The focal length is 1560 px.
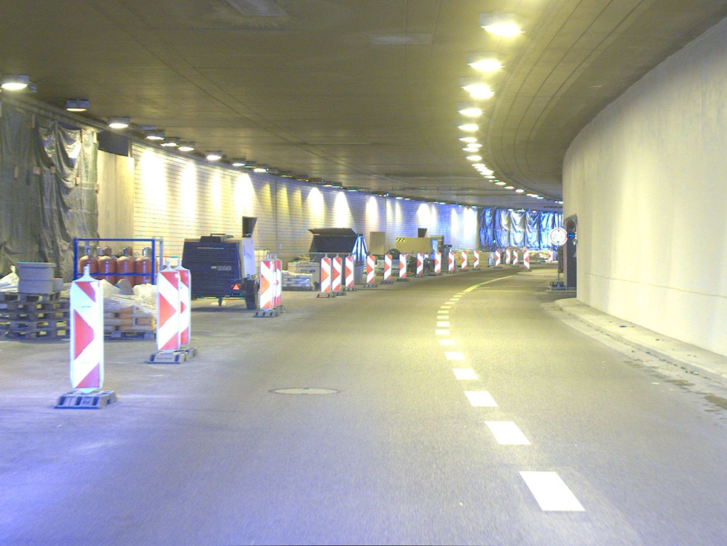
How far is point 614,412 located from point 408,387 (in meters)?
2.87

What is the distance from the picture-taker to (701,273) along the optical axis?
2269 centimetres

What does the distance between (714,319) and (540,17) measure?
499 centimetres

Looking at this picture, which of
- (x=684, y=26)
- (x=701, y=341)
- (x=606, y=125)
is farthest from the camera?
(x=606, y=125)

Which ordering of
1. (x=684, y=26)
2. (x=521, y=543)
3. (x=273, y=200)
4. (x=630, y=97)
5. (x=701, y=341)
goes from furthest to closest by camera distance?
(x=273, y=200) > (x=630, y=97) > (x=701, y=341) > (x=684, y=26) > (x=521, y=543)

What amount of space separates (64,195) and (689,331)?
1488cm

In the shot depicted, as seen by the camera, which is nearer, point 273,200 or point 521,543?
point 521,543

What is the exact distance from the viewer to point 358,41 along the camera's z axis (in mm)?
22245

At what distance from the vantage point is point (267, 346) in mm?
23064

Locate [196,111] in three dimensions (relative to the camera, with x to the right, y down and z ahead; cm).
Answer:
(-374, -359, 3485)

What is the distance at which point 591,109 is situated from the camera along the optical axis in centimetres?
3299

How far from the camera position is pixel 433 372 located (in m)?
18.8

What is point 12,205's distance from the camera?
1145 inches

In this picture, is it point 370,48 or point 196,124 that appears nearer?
point 370,48

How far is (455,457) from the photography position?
11.4m

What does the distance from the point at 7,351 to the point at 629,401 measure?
31.8ft

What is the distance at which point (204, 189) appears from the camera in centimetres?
4888

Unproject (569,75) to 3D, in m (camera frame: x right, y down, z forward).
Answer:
(3.48, -3.33, 26.43)

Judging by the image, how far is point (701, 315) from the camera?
2254cm

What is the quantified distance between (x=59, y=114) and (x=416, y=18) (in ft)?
46.9

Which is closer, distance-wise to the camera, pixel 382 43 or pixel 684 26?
pixel 684 26

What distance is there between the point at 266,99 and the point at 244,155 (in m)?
20.8

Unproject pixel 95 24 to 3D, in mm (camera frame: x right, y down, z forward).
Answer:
(-3601, -3313, 20848)
